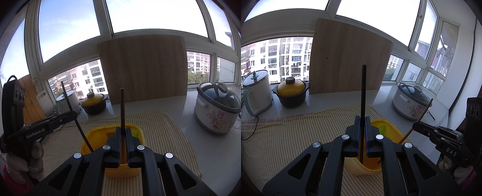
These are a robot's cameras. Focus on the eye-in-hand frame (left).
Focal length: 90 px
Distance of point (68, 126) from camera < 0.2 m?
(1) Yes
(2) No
(2)
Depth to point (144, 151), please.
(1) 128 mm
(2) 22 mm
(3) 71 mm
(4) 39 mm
(3)
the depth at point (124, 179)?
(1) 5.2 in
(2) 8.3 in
(2)
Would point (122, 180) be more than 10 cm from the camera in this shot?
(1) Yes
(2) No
(1)
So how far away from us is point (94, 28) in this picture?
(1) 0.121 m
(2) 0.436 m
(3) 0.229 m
(2)
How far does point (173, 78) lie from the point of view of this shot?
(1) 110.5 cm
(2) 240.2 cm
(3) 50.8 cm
(3)
